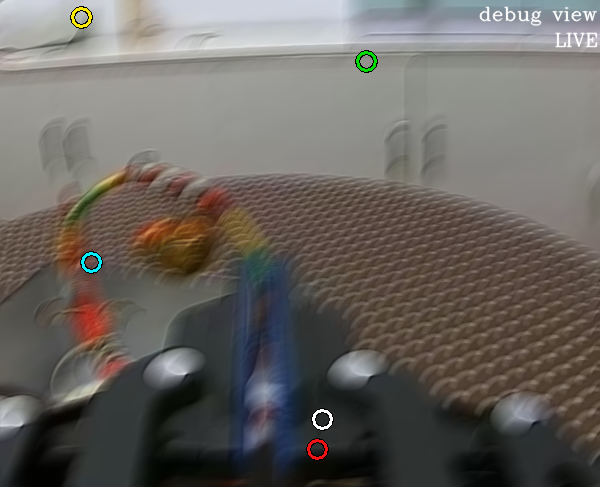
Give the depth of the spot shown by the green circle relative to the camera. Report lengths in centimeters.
91.7 cm

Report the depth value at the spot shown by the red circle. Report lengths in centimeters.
7.2 cm

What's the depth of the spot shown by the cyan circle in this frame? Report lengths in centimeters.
38.4 cm

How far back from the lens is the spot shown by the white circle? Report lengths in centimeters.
7.7 cm

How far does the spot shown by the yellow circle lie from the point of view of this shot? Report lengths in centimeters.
135.7 cm

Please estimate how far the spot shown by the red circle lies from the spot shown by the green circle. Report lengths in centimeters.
92.7 cm

